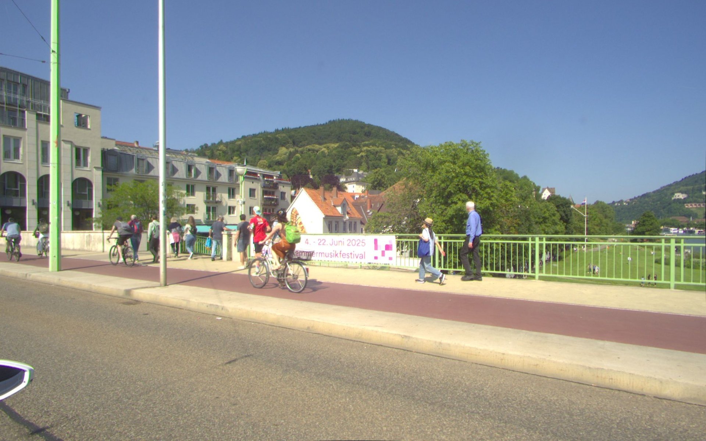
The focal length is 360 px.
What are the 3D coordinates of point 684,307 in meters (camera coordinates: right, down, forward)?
(5.43, 1.27, 5.93)

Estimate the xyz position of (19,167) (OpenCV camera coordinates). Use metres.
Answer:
(-32.87, -5.67, 35.55)

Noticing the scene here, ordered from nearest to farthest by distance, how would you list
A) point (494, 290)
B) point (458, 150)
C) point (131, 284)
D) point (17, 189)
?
point (494, 290), point (131, 284), point (458, 150), point (17, 189)

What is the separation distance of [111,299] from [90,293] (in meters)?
1.26

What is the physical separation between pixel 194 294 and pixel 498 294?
607 cm

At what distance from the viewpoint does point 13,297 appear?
815 cm

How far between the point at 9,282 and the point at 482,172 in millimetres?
28627

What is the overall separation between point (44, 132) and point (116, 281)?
39.4 meters

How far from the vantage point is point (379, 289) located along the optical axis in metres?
7.70

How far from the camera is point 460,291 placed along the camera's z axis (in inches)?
289

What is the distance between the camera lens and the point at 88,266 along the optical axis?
12.5 m

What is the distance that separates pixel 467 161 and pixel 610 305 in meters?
24.7

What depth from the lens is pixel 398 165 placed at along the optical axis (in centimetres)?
3557

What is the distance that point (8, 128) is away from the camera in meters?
34.8

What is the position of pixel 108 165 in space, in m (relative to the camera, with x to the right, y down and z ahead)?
(-29.07, -7.00, 42.80)

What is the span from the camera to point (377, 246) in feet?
35.4

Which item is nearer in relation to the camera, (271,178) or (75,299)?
(75,299)

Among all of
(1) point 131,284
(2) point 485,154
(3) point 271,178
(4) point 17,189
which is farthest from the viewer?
(3) point 271,178

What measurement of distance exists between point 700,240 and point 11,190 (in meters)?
49.5

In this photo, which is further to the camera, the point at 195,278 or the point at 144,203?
the point at 144,203

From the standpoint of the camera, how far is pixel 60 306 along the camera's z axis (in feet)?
23.7

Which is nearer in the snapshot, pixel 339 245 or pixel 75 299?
pixel 75 299

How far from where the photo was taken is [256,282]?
8.06m
